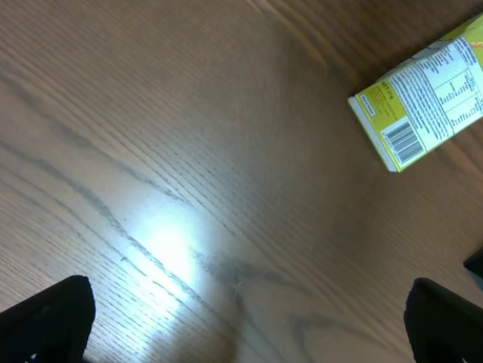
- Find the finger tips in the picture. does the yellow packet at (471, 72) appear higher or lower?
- higher
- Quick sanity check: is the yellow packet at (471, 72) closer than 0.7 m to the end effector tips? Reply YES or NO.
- YES
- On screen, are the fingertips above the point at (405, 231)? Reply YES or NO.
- NO
